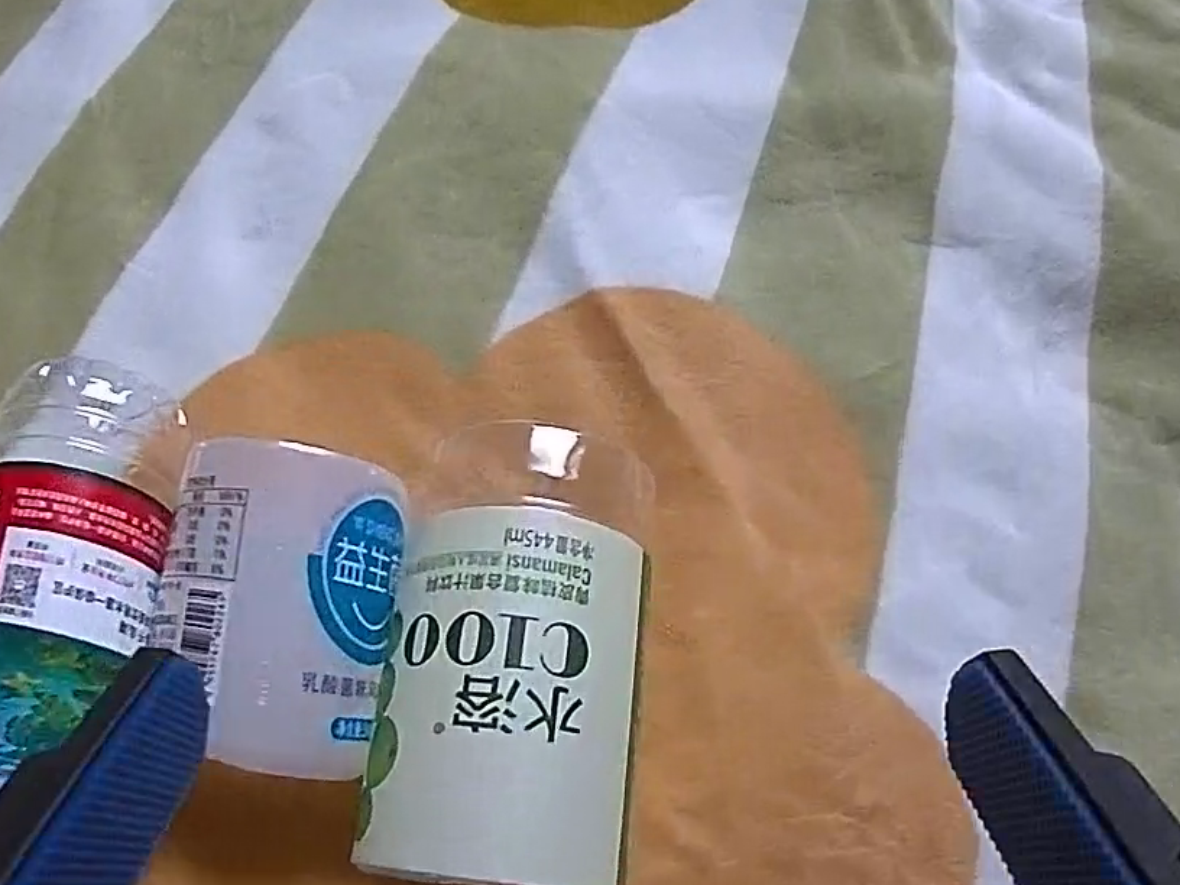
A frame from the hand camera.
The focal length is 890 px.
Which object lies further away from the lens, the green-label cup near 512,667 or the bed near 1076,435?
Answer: The bed
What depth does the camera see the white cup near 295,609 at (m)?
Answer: 0.192 m
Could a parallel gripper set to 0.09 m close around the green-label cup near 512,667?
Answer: Yes
